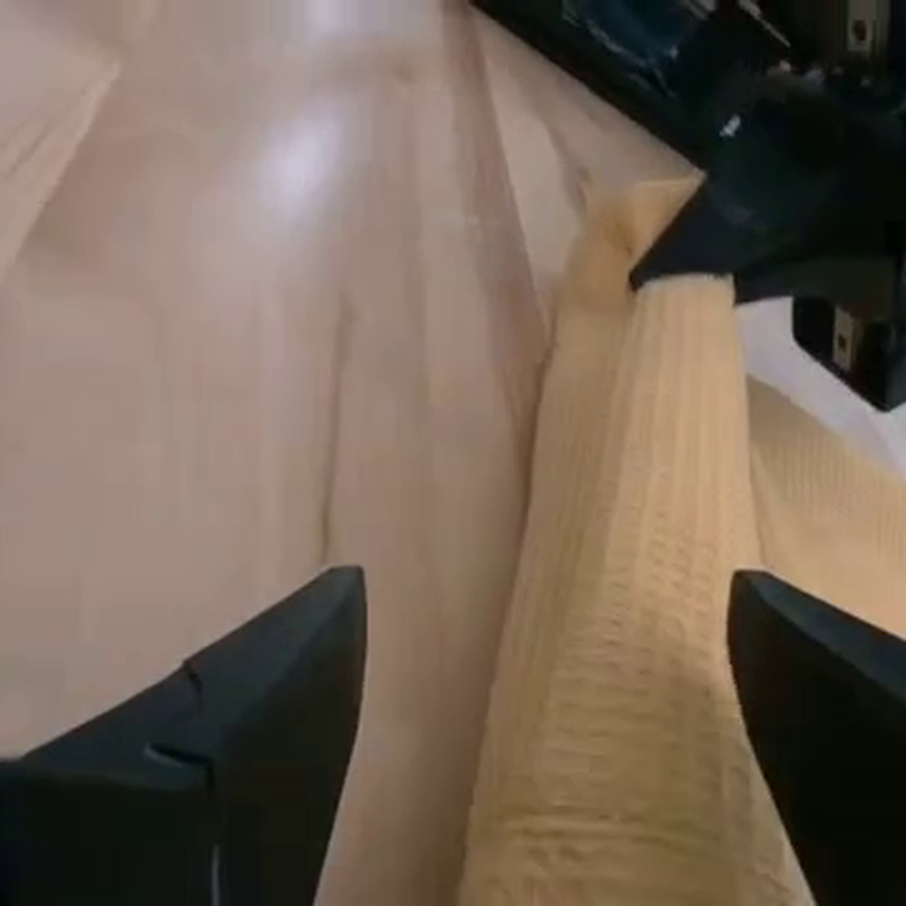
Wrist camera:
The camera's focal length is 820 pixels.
The sideways correction needed to align the end effector with the cloth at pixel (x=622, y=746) is 10 mm right.
The distance between the lens and the cloth is 110 mm.
